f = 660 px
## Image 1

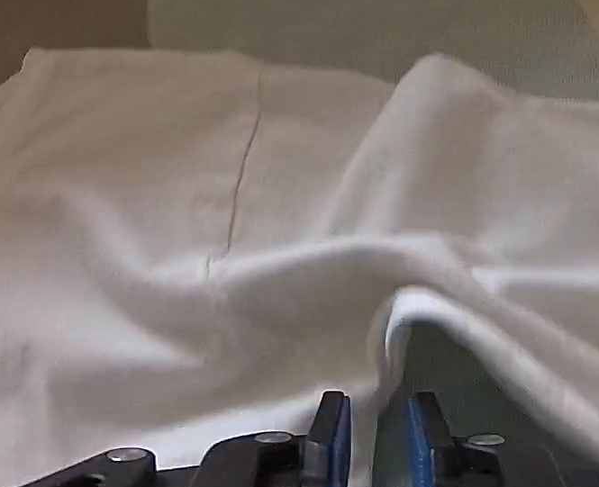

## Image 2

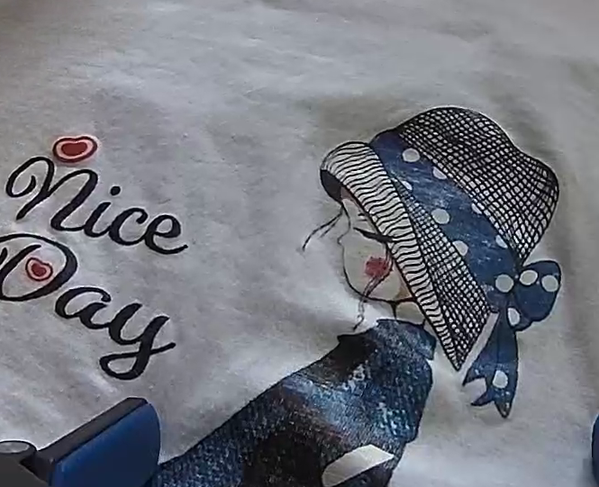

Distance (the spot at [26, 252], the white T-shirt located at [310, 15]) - 0.12 metres.
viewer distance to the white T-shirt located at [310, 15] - 0.21 metres.
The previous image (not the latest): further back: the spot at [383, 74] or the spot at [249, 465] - The spot at [383, 74].
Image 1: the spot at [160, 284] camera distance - 0.24 metres.
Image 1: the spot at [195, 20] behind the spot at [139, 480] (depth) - 0.21 metres.
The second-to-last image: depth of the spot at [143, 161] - 0.27 metres.
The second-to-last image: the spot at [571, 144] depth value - 0.20 metres.
